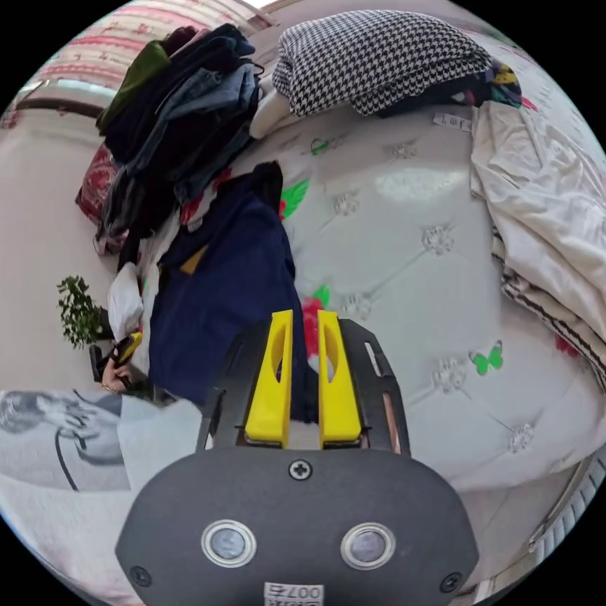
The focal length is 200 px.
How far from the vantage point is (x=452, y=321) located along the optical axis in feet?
0.55

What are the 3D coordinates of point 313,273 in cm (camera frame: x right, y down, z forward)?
(1.4, -4.0, 26.3)

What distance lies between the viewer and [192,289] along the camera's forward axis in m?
0.40

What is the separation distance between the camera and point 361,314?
22.0 cm

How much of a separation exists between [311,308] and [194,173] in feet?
1.85

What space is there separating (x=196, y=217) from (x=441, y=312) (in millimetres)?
625

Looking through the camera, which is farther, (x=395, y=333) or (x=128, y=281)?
(x=128, y=281)

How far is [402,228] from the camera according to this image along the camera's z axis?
0.21m

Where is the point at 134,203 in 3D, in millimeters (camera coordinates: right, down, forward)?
(-618, -387, 513)

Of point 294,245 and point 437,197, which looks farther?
point 294,245

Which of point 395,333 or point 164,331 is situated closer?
point 395,333

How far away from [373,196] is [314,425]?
12.19 inches

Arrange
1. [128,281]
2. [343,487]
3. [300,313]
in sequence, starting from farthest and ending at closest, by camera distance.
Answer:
[128,281], [300,313], [343,487]

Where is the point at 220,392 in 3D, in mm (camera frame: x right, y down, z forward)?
(-33, 35, 68)

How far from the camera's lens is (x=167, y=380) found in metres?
0.41

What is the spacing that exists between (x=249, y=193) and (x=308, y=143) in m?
0.16

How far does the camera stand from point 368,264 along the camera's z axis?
0.740 feet

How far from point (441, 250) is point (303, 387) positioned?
0.23 m

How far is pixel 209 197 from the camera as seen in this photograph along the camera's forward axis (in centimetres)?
48.5

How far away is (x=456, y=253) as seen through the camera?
0.572 ft

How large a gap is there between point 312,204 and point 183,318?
362mm

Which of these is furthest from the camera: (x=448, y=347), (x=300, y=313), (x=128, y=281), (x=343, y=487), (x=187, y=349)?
(x=128, y=281)

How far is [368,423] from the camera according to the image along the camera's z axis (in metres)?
0.06
